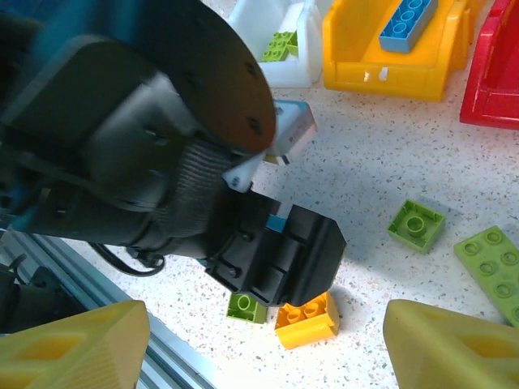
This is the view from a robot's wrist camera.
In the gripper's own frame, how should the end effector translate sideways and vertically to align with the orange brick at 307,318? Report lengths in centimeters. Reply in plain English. To center the orange brick at 307,318 on the tool axis, the gripper moves 3.5 centimetres right and 12.2 centimetres down.
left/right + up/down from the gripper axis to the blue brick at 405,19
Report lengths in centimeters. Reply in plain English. To line the gripper up with the blue brick at 405,19 in its own frame, it should move 14.8 centimetres right and 9.4 centimetres up.
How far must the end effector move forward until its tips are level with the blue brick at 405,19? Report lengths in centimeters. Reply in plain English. Depth-wise, along the approach, the blue brick at 405,19 lies in front of the fingers by 30.8 centimetres.
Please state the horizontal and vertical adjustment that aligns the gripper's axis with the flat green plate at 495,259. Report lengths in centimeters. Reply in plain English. The in-plane displacement from the gripper axis to the flat green plate at 495,259 amounts to 15.9 centimetres right and 6.1 centimetres down.
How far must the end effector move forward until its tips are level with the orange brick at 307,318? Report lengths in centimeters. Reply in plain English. Depth-wise, along the approach, the orange brick at 307,318 lies in front of the fingers by 11.1 centimetres.
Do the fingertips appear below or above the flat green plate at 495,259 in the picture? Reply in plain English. In the picture, the fingertips are below the flat green plate at 495,259.
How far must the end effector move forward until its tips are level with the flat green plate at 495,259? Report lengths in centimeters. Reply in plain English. Depth-wise, along the approach, the flat green plate lies in front of the fingers by 10.7 centimetres.
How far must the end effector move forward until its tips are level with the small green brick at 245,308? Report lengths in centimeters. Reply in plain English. Depth-wise, along the approach, the small green brick at 245,308 lies in front of the fingers by 15.2 centimetres.
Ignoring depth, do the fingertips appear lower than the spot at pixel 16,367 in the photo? No.
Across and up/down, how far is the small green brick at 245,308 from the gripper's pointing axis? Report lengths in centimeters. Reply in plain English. In the gripper's own frame, pointing the fingers straight at the small green brick at 245,308 calls for a shift of 1.6 centimetres left and 15.1 centimetres down.
